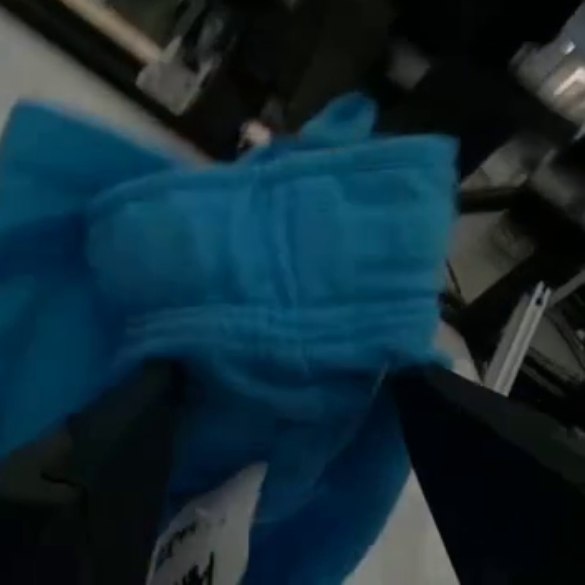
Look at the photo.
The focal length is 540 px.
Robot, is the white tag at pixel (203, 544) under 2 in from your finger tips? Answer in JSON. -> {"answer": true}
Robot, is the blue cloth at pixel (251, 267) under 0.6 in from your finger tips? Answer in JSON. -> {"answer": false}
